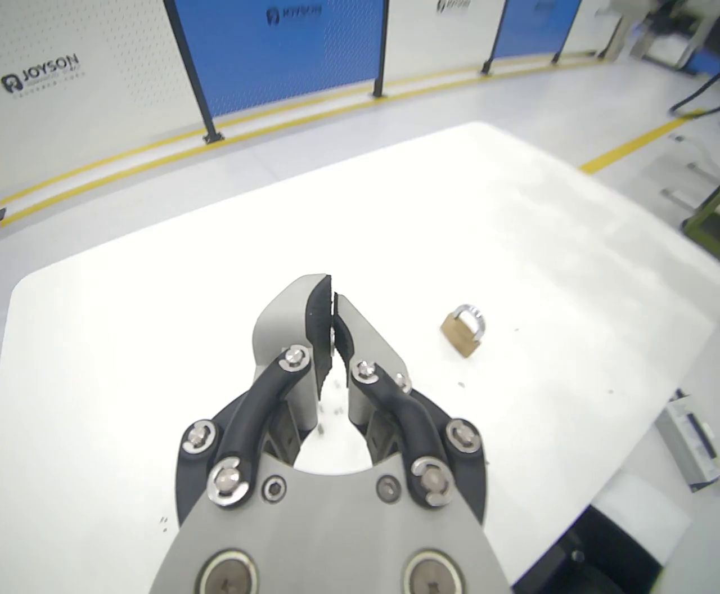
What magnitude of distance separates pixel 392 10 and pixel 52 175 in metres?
2.62

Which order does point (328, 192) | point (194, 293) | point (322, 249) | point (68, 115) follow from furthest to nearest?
1. point (68, 115)
2. point (328, 192)
3. point (322, 249)
4. point (194, 293)

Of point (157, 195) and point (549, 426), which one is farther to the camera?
point (157, 195)

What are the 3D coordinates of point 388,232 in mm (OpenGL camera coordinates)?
(74, 106, -417)

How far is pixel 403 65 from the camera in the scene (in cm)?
224.4

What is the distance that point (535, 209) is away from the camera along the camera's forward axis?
1.460ft

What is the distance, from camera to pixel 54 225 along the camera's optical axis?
1.37 metres

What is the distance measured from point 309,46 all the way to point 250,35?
0.42 metres

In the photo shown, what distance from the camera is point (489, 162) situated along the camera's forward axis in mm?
532

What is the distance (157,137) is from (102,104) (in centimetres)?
33.1

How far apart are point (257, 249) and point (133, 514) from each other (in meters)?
0.32

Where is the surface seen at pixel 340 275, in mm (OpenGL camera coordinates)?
(-1, 33, -368)

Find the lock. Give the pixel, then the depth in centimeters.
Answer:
(463, 333), 28.4 centimeters

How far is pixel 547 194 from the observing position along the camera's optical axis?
0.47 metres

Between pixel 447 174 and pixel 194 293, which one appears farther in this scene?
pixel 447 174

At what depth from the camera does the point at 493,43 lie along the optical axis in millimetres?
2538

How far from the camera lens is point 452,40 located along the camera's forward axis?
2.31 meters

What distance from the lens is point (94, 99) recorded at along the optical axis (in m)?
1.38
